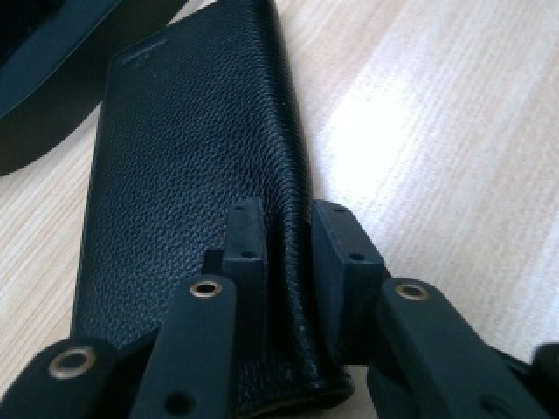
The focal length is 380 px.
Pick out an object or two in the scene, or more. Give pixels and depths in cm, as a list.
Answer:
- black grained-leather wallet (186, 175): 13.6 cm

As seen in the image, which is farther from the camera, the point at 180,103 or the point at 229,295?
the point at 180,103

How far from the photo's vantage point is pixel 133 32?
21.5cm

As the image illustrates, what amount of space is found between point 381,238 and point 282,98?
61 millimetres

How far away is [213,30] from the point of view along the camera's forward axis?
0.589 ft

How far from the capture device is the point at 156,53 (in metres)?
0.19

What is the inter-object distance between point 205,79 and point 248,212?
9.5 centimetres

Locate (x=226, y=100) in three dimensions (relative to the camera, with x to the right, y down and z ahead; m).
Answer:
(-0.022, -0.044, 0.152)

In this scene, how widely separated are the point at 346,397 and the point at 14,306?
15.3 centimetres

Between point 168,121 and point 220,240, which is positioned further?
point 168,121

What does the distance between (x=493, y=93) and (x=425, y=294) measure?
0.10m

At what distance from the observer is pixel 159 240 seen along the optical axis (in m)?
0.12

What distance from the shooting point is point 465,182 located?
124mm

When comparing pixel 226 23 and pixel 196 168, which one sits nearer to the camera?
pixel 196 168

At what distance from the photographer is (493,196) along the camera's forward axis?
0.12 metres

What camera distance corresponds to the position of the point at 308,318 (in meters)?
0.09

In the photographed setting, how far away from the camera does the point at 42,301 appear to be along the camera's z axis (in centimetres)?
15.6

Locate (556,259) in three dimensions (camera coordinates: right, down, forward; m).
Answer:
(0.073, 0.013, 0.106)
